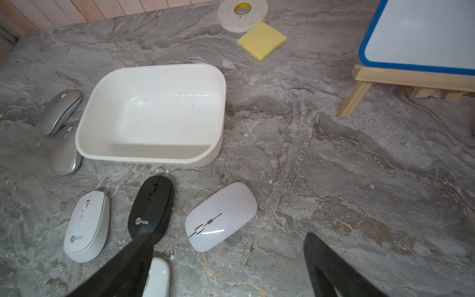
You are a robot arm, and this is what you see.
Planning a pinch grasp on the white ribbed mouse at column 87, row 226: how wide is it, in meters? 0.063 m
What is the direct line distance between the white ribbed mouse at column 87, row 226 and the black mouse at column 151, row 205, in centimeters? 10.8 cm
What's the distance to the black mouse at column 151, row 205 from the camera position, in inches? 10.0 in
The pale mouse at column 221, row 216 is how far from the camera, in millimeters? 239 mm
